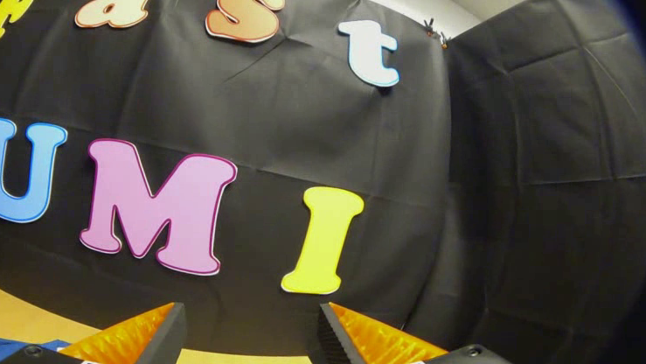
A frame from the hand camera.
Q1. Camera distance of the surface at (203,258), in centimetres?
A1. 57.6

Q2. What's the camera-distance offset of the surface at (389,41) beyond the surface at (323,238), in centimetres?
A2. 20.9

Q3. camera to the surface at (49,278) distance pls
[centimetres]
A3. 43.0

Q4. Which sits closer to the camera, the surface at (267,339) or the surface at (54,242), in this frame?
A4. surface at (54,242)

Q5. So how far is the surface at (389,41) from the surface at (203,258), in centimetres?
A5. 99.7

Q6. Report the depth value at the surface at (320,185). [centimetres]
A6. 68.8

